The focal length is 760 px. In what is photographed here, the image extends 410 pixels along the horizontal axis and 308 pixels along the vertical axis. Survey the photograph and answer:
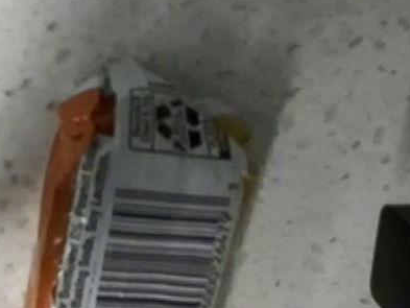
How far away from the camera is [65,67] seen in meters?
0.166

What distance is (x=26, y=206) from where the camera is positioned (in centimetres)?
17.4

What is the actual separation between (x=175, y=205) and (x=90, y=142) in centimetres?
2.2

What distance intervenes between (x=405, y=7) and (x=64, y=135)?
0.083 meters

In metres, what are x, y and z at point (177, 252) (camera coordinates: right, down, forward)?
(-0.006, 0.020, 0.160)

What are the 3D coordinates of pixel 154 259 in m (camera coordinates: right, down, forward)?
(-0.011, 0.022, 0.159)

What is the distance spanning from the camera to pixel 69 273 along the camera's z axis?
156mm

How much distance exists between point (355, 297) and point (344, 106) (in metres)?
0.052

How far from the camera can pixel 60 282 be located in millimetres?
157

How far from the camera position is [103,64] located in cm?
16.8

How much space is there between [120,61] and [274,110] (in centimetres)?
4.0

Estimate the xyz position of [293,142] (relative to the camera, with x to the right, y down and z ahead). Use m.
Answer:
(0.020, -0.003, 0.190)

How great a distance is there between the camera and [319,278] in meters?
0.205

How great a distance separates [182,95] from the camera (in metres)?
0.164

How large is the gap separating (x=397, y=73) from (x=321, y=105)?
0.062 feet

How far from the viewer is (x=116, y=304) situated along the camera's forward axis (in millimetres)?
159

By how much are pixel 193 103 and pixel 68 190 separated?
0.032 m

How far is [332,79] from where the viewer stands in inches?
7.38
